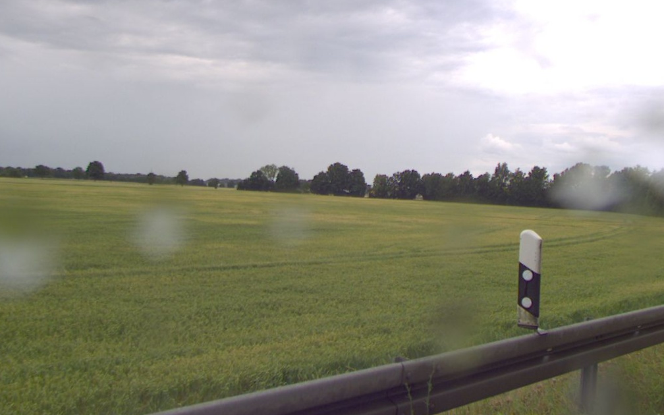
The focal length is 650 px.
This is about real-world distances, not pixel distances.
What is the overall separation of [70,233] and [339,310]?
2337 cm

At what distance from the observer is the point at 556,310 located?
603 inches

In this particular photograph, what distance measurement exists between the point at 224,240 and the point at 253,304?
1998cm

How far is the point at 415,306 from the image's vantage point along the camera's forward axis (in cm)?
1608

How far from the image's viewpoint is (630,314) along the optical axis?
1631cm

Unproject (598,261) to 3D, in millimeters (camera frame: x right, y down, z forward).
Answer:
(13327, 2605, 32897)

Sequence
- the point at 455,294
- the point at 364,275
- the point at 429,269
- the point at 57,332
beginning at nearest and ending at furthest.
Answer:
the point at 57,332
the point at 455,294
the point at 364,275
the point at 429,269

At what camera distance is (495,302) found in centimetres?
1702

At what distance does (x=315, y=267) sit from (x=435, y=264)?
6.18m

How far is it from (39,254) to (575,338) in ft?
63.4

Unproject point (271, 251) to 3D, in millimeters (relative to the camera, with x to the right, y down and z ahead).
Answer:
(-2762, 1974, 29891)

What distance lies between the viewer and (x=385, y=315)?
46.4 feet

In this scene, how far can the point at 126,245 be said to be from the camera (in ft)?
97.6

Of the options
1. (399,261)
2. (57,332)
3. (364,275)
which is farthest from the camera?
(399,261)

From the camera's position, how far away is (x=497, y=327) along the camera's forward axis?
1362 centimetres

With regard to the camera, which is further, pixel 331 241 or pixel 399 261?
pixel 331 241

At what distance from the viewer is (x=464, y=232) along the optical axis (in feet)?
172

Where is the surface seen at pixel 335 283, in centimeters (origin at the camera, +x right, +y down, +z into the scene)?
(12, 224, 1992)

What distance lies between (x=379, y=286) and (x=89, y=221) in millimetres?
29459

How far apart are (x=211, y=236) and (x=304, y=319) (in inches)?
935

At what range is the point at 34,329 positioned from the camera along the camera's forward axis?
11880mm

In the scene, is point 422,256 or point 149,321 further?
point 422,256

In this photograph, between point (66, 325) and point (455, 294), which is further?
point (455, 294)
